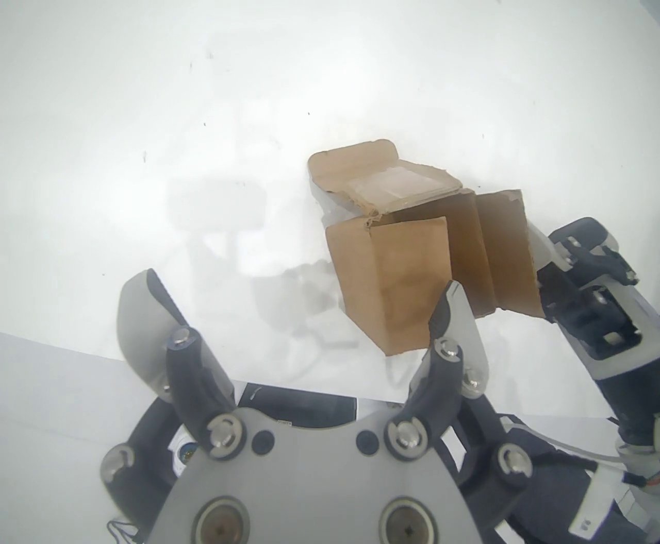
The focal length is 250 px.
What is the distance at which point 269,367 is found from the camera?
217mm

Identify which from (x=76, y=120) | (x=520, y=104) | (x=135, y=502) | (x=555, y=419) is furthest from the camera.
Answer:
(x=555, y=419)

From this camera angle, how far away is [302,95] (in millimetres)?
192

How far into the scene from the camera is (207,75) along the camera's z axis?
177 mm

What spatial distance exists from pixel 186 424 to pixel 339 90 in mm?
237

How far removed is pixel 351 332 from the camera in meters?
0.228

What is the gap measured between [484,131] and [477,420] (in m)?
0.262

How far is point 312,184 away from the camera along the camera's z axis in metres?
0.203

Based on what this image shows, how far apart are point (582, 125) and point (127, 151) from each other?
456mm

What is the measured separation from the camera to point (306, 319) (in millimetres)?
218

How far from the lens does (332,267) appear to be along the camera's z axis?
0.215 metres

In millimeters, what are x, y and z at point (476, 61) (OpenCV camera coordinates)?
(148, -199, 217)

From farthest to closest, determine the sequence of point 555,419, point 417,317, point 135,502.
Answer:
1. point 555,419
2. point 417,317
3. point 135,502

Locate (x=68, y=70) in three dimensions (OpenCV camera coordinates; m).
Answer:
(-0.183, -0.146, 0.156)

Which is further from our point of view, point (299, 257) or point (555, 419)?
point (555, 419)

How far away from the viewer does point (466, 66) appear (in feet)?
0.707

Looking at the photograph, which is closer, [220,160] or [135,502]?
[135,502]

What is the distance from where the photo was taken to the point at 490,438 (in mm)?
71

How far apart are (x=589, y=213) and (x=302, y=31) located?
0.367 metres

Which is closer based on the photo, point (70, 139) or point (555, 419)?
point (70, 139)

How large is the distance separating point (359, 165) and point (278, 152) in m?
0.067

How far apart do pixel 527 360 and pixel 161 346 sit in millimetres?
370

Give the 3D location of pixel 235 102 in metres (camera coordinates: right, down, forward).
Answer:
(-0.065, -0.129, 0.183)
